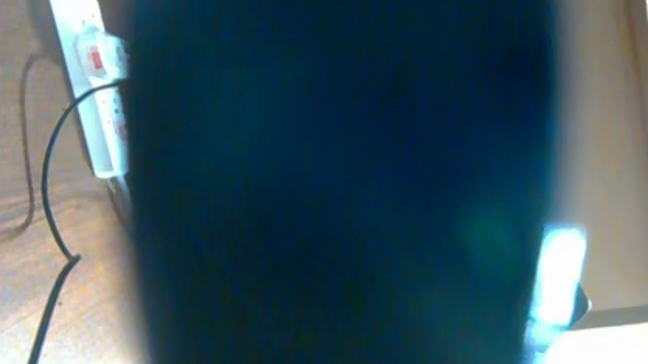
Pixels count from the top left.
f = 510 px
[request] depth from camera for pixel x=605, y=259
Reply in plain English.
[reply] Maybe 87.7 centimetres.
[request] Tell me the distance from the camera to pixel x=66, y=28. Reply in plain English.
[reply] Roughly 55.2 centimetres from the viewpoint.
[request] How far is pixel x=24, y=165 to pixel x=608, y=325? Reply in plain English.
[reply] The distance is about 93.3 centimetres.
[request] How far away from the viewer does pixel x=645, y=224 sit? Reply in plain English.
[reply] About 86.3 centimetres from the camera.
